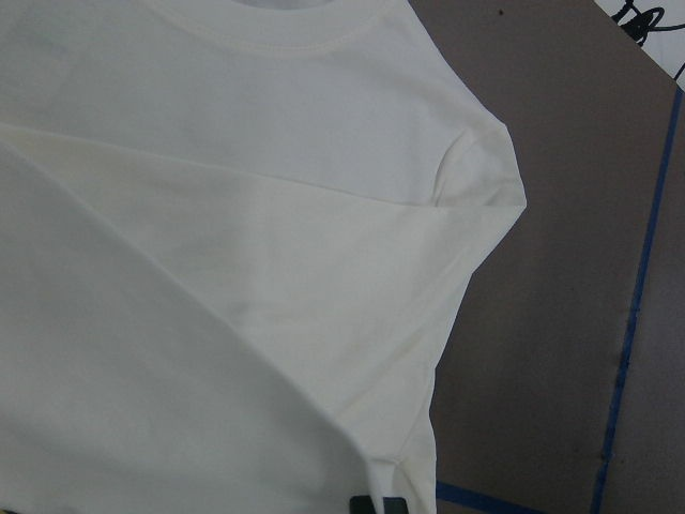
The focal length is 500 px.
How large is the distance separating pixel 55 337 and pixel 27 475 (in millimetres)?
51

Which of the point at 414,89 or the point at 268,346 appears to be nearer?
the point at 268,346

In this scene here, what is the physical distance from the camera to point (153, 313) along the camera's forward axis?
0.660ft

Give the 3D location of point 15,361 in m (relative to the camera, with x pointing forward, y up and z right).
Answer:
(0.186, -0.038, -0.123)

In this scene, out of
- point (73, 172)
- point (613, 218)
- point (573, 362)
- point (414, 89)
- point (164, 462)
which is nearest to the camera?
point (164, 462)

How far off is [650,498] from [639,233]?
0.215m

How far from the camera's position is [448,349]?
0.315 m

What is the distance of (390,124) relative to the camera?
305 mm

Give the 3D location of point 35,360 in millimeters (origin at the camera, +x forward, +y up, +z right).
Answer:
(188, -38, -116)

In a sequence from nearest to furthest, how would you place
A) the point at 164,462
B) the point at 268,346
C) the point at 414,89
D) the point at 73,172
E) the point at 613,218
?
the point at 164,462 → the point at 73,172 → the point at 268,346 → the point at 414,89 → the point at 613,218

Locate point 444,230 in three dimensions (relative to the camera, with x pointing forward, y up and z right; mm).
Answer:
(306, 18, 62)

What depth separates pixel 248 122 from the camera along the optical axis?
26.3 cm

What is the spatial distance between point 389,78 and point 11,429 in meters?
0.261

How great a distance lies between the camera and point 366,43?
0.301m

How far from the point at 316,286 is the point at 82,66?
15.3 cm

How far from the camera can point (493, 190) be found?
0.332 metres

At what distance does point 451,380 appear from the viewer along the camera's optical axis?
1.029 feet

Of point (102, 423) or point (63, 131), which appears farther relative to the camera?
point (63, 131)

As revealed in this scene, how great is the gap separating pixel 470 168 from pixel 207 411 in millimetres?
226

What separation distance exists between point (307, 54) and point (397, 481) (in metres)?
0.247

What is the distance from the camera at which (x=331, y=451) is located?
17.8 cm

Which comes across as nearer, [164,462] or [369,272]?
[164,462]

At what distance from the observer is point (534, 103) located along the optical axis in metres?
0.371
